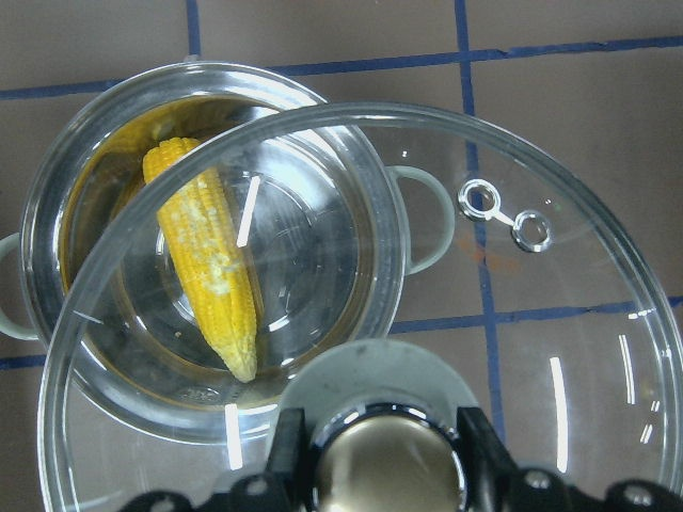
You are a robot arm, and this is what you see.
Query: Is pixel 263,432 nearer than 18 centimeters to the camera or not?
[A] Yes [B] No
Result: [B] No
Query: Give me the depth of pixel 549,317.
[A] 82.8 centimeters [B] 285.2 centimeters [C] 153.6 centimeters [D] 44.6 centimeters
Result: [D] 44.6 centimeters
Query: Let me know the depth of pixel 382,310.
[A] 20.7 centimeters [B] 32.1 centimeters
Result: [B] 32.1 centimeters
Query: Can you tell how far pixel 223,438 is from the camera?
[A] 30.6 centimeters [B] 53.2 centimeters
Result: [A] 30.6 centimeters
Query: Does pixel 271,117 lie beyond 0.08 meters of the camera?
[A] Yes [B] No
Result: [A] Yes
